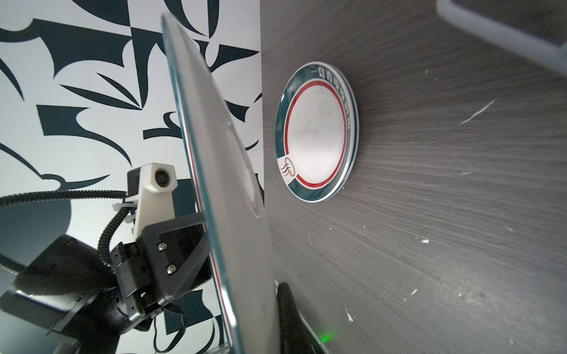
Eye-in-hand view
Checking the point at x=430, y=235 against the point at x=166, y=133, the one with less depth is the point at x=430, y=235.
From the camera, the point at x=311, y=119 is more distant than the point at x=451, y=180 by 14.3cm.
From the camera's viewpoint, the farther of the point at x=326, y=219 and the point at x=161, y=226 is the point at x=326, y=219.
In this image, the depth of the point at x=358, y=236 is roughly 28.2cm.
